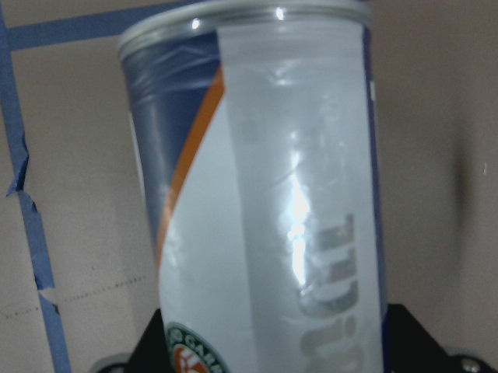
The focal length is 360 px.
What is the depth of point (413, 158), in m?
0.146
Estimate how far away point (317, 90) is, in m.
0.100
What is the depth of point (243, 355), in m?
0.099
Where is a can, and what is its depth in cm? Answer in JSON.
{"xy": [251, 93], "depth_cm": 9.4}
